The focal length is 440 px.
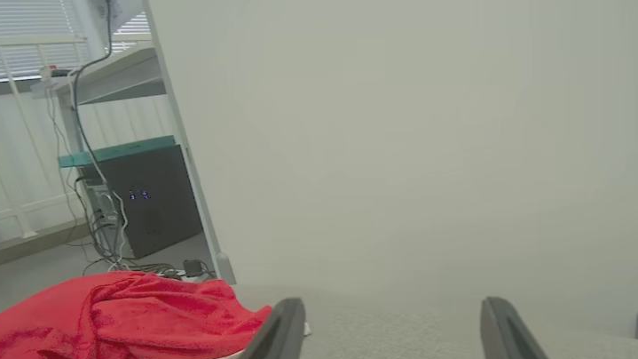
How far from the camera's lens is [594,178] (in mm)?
541

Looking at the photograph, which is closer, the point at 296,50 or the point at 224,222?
the point at 296,50

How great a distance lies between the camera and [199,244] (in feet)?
6.959

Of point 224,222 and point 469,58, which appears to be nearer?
point 469,58

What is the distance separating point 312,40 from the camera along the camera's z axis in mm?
802

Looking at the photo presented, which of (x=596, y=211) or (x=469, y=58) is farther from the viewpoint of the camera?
(x=469, y=58)

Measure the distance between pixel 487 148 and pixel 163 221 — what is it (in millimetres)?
1670

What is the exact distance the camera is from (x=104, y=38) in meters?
1.561

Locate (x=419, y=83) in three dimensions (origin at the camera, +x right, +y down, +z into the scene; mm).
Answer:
(152, -144, 687)

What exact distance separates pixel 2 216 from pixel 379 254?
7.414 feet

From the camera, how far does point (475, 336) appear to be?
329mm

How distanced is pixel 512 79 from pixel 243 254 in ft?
2.407

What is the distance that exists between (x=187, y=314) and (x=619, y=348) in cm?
35.2

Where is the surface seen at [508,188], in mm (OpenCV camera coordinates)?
(277, 10, 621)

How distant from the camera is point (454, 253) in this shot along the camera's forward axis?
0.700 meters

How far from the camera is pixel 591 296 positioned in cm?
56.4

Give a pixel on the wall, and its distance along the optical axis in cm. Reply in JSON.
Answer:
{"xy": [393, 91], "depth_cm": 71.9}

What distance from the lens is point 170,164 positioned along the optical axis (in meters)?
2.110
